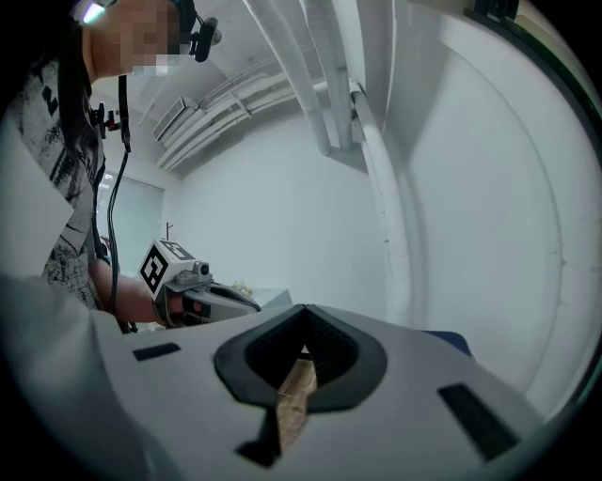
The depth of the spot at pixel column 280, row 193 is 1.39 m.
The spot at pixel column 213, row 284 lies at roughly 0.22 m from the camera.
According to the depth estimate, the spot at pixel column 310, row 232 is 1.27 m from the camera.
